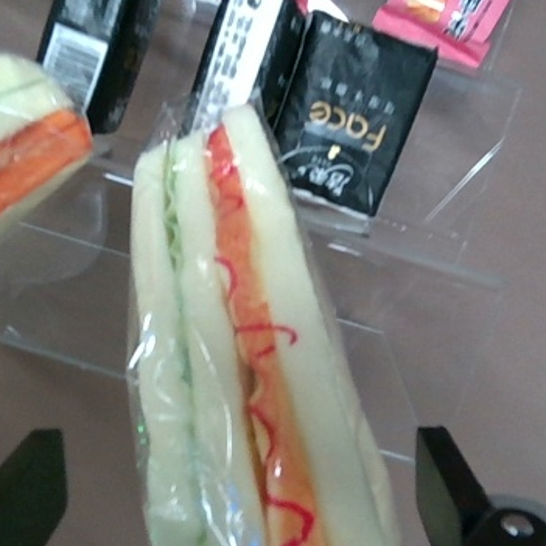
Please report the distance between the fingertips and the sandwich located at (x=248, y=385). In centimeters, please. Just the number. 1.6
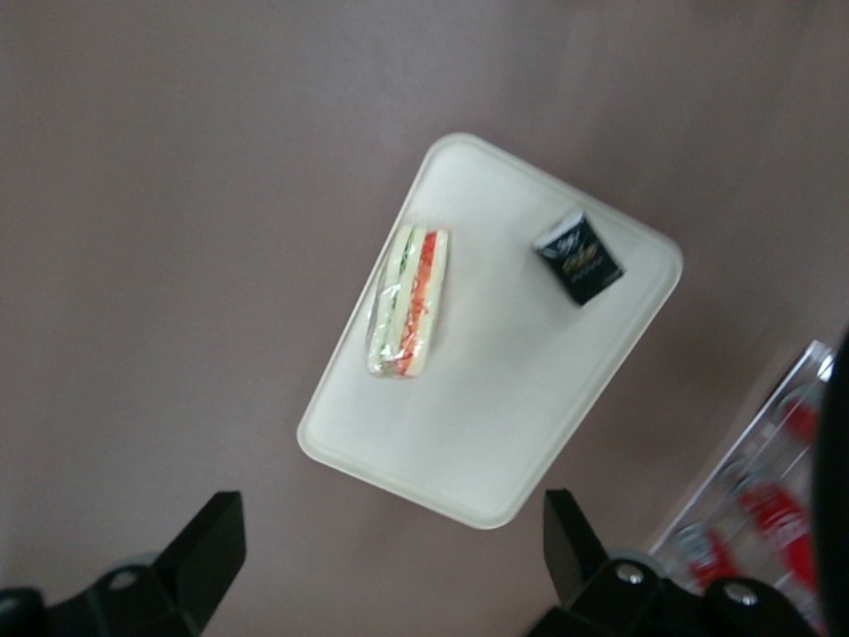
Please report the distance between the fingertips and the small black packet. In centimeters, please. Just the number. 35.0
